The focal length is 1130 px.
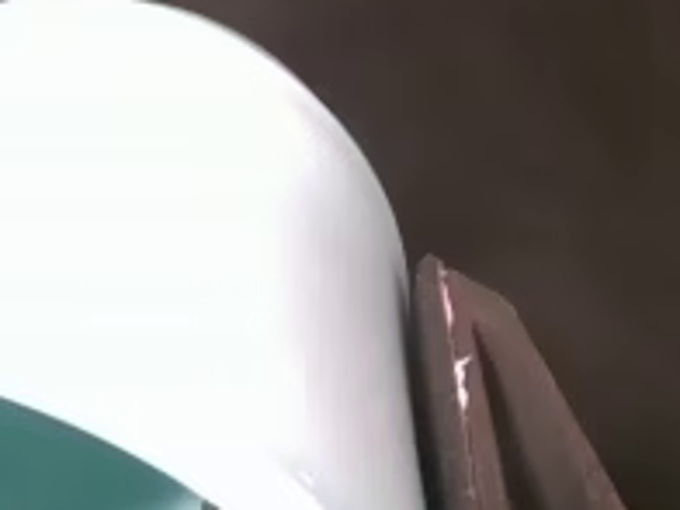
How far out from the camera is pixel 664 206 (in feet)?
0.70

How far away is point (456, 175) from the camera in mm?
216

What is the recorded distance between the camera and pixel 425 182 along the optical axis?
8.54 inches

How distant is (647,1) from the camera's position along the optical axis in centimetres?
20.8

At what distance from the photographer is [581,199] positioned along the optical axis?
0.706 feet

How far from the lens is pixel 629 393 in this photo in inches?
8.72

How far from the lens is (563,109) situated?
0.21m

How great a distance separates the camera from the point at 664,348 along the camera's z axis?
22.0 centimetres

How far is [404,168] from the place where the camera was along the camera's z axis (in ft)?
0.71
